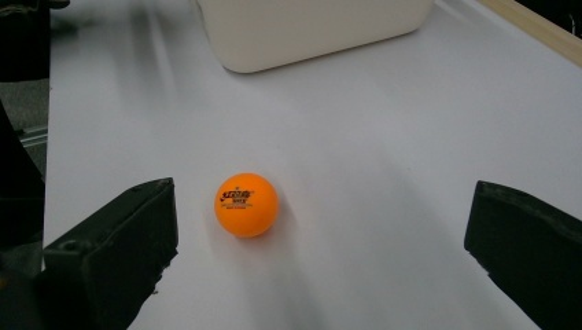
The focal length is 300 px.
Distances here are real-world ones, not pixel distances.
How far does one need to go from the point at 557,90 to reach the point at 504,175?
136 mm

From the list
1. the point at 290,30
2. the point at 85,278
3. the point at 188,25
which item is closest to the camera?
the point at 85,278

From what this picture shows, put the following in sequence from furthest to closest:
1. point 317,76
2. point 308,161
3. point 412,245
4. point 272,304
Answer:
point 317,76 > point 308,161 > point 412,245 > point 272,304

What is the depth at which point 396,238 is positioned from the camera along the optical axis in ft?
0.65

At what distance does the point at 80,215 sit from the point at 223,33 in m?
0.18

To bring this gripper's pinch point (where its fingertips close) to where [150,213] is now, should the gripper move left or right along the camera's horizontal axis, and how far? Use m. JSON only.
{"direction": "left", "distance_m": 0.043}

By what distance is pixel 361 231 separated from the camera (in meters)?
0.20

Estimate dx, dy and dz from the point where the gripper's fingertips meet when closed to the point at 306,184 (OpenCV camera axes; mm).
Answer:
(3, 8, 110)

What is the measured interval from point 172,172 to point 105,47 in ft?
0.63

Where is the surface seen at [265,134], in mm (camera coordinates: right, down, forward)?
(-21, -26, 250)

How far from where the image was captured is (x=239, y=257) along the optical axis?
0.19 metres

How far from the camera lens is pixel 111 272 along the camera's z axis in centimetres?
6.1

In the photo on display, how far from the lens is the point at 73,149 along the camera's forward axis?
0.784 ft

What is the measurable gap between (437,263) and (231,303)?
0.13 meters

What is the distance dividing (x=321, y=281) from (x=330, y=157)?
9.5 centimetres

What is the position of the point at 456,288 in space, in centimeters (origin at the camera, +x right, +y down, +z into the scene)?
(10.1, 7.5, 18.1)

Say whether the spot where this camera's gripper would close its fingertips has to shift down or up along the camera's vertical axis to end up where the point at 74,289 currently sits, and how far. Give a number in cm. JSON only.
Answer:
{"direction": "down", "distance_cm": 1.7}

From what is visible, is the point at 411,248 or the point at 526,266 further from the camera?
the point at 411,248

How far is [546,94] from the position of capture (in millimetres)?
284

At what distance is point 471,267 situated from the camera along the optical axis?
188 millimetres

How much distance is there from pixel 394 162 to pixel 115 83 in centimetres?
26.5

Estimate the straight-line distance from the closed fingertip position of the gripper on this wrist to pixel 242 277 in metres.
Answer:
0.10

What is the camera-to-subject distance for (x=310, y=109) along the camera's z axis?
0.27 metres

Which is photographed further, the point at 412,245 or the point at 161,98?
the point at 161,98

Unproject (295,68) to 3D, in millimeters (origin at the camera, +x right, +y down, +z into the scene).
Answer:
(5, -97, 301)

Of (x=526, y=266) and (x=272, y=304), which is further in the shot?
(x=272, y=304)

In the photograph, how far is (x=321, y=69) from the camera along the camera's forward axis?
301 mm
